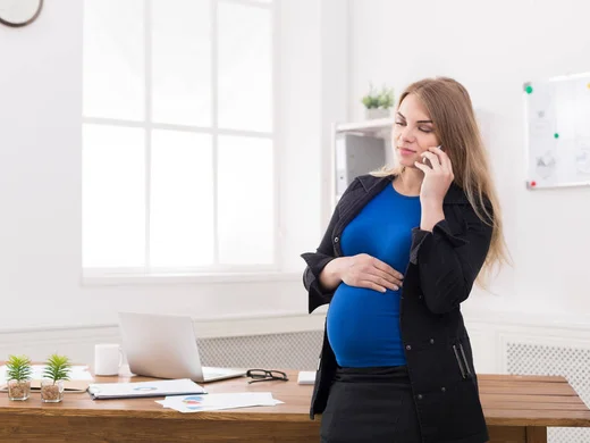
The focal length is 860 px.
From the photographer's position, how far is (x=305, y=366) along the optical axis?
14.9ft

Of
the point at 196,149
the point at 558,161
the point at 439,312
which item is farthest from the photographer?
the point at 196,149

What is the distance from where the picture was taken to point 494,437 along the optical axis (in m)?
2.15

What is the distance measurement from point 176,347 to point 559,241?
1.98 metres

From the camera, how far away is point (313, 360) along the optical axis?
456 cm

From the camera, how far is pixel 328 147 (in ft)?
15.2

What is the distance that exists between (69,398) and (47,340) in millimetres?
1389

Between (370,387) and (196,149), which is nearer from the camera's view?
(370,387)

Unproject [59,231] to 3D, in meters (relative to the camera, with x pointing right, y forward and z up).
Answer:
(-1.04, 3.77, -0.04)

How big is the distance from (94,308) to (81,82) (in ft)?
3.35

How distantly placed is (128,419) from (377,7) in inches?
120

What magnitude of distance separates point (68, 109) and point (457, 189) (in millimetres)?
2347

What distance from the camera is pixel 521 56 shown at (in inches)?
157

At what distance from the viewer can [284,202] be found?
189 inches

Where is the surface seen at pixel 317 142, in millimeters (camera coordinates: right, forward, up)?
(119, 4615, 424)

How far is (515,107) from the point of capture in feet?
13.1

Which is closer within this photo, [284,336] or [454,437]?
[454,437]

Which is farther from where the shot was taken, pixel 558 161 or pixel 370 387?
pixel 558 161

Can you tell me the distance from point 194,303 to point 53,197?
872 mm

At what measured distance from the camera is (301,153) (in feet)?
15.5

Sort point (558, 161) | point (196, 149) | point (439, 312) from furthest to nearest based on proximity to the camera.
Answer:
point (196, 149), point (558, 161), point (439, 312)

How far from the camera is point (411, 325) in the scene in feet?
6.11

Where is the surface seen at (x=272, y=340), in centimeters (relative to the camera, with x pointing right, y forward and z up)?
(-11, 439, -61)
